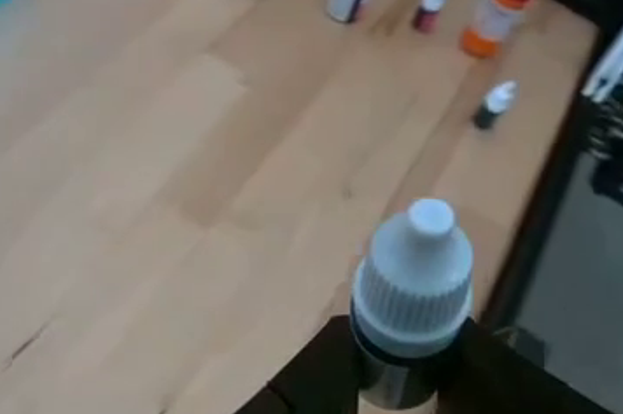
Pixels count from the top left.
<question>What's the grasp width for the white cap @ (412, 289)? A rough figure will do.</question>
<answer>0.02m</answer>
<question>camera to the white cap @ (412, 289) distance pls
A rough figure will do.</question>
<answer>0.08m</answer>
